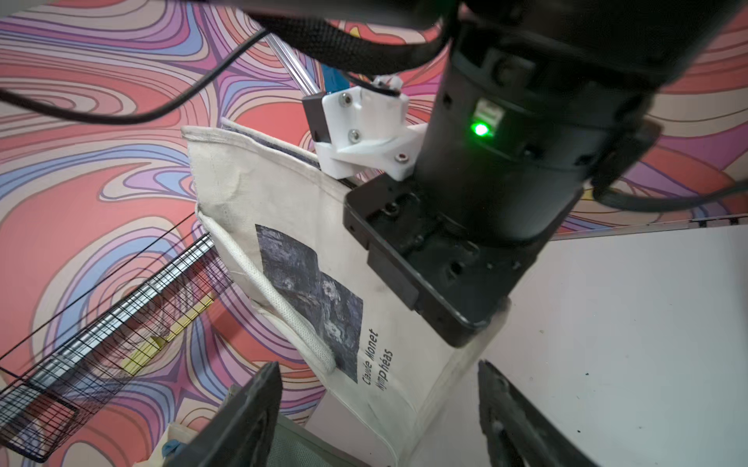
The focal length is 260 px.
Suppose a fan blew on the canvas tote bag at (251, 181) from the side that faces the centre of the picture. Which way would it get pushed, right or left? Left
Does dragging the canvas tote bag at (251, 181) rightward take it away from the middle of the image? No
